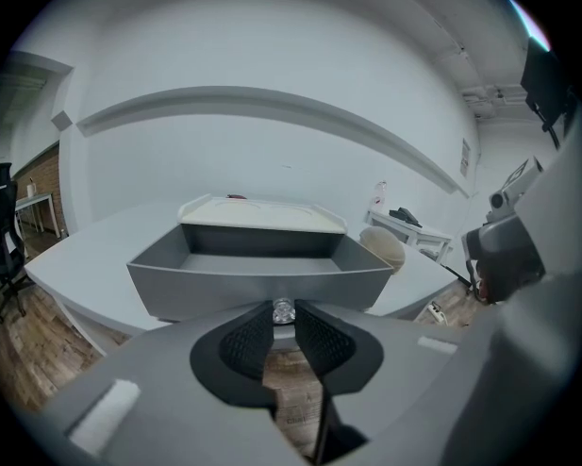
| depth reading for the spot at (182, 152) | 0.831 metres |
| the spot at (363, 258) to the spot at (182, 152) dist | 1.294 metres |
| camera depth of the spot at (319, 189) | 1.149 metres |
